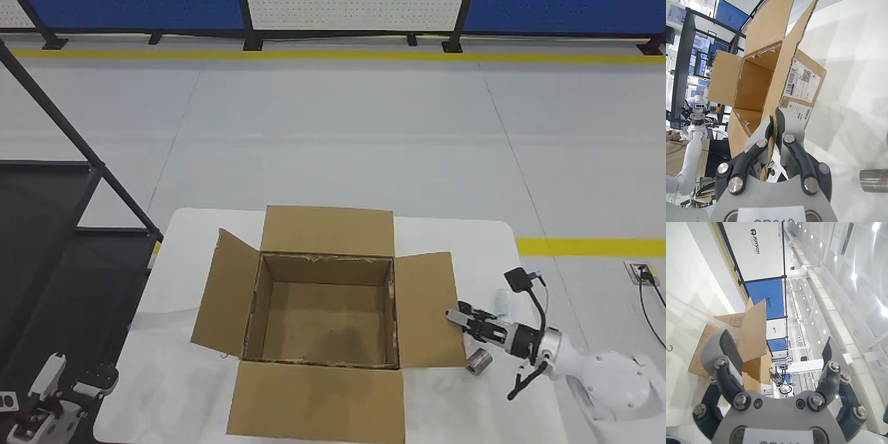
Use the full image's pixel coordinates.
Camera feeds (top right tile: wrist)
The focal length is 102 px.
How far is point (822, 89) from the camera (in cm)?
29.3
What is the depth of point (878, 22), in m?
0.189
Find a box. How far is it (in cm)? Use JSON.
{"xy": [751, 79], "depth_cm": 47.3}
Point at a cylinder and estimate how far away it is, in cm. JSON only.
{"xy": [878, 180], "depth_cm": 15.2}
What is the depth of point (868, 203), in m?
0.182
